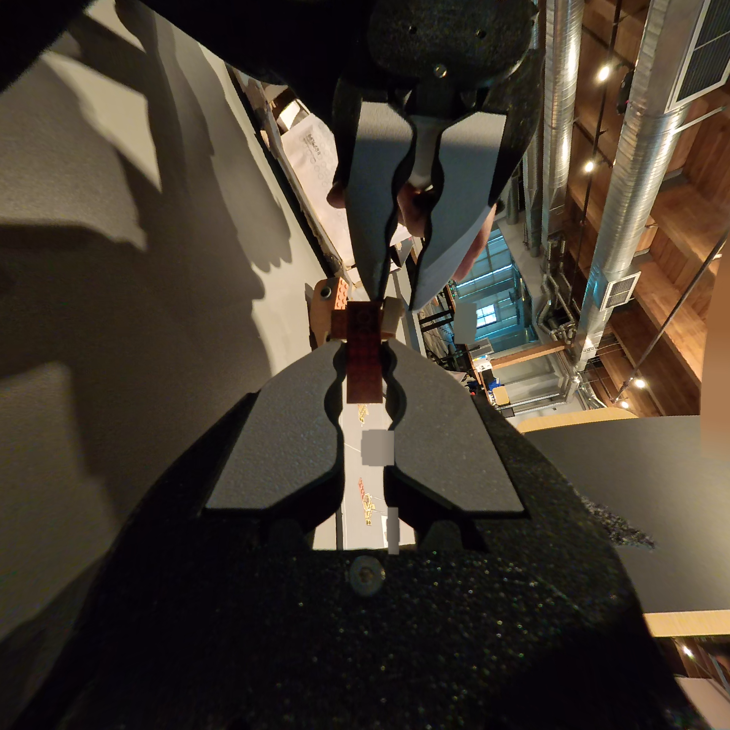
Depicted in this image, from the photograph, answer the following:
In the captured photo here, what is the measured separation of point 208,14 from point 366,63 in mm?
112

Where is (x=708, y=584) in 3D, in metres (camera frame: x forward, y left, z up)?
(0.443, -0.497, -0.317)

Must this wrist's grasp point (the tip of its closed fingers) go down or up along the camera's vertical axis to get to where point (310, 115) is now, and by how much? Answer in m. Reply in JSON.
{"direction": "up", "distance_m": 0.267}

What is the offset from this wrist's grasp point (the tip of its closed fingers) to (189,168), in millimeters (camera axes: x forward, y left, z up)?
(64, 119, 124)

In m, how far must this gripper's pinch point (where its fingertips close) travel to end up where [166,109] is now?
0.218

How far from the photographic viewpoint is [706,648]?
4300 mm

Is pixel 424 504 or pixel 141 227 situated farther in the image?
pixel 141 227

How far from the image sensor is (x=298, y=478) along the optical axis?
0.069 meters

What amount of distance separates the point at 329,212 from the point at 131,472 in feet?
1.132

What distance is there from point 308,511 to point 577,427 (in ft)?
2.249

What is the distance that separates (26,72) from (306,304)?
0.202m

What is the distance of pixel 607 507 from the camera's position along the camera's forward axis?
51.8cm

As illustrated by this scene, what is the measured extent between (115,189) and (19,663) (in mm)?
186

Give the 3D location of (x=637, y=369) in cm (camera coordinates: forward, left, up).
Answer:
(440.8, -392.1, -6.8)

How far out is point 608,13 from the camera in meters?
3.164

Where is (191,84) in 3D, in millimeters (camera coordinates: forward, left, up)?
(238, 135, 218)

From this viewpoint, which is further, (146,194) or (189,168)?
(189,168)

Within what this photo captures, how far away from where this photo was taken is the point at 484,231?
0.157m

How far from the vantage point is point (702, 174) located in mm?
3075

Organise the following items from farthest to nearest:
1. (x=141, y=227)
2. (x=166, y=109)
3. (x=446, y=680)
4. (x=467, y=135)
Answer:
(x=166, y=109), (x=141, y=227), (x=467, y=135), (x=446, y=680)

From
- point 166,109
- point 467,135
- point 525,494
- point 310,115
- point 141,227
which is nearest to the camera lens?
point 525,494

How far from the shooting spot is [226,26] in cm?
17.8

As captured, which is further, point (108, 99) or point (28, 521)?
point (108, 99)

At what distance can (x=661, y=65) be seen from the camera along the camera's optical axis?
204.1cm

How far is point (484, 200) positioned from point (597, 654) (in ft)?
0.481

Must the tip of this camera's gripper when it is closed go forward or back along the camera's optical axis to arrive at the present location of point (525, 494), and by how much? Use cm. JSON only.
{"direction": "back", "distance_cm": 7.7}

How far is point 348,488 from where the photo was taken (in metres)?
0.259
